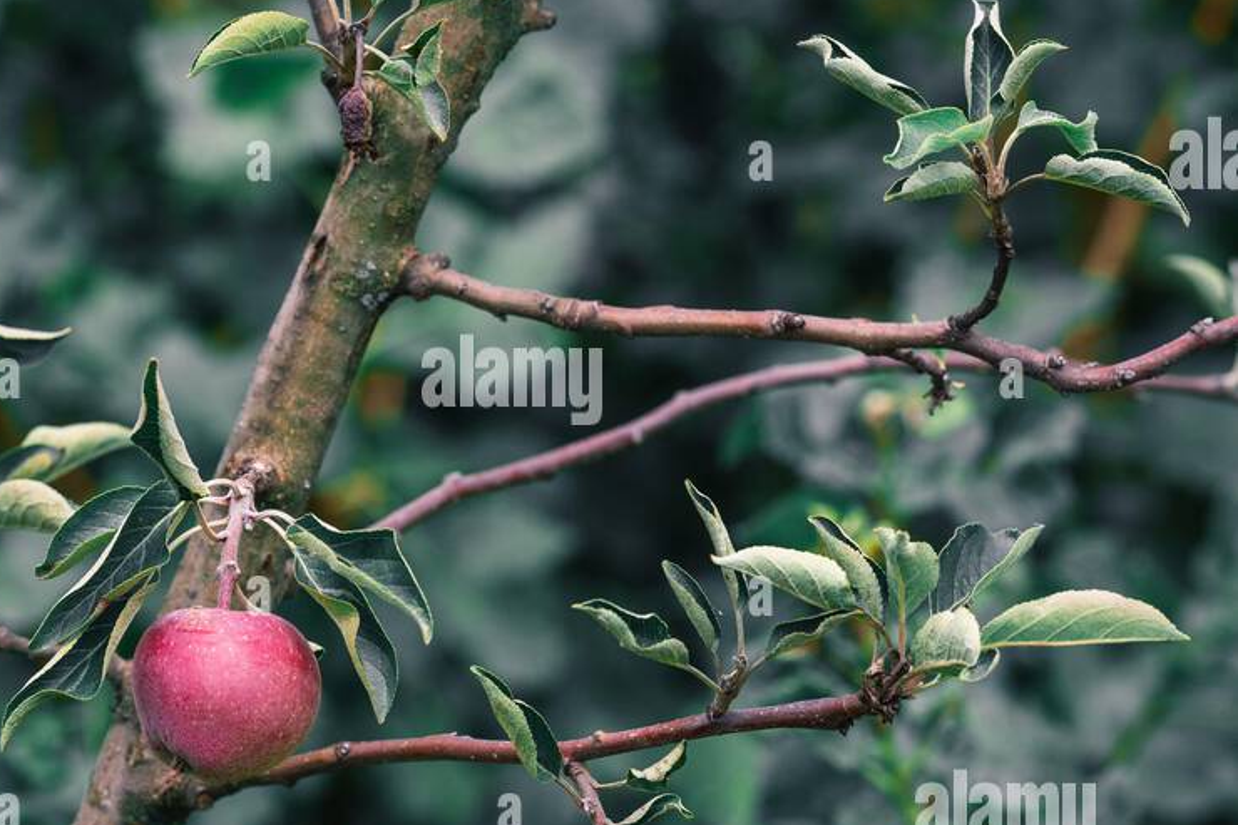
What's the distance to the red apple located at 225,690 from the camera position? A rough figure will do. 104 centimeters
Measure the straight-line distance from the red apple located at 225,690 to the serrated leaf located at 1081,621. A rough figure will do. 29 centimeters
Depth of the serrated leaf located at 1081,621 from the viewer? A rough figure will do. 109 centimeters
200 centimeters — is the spot at 173,655 closer than that to the camera? Reply YES or NO. YES
Is the spot at 216,648 less than 80 centimeters away from where the picture was taken? Reply YES or NO. NO
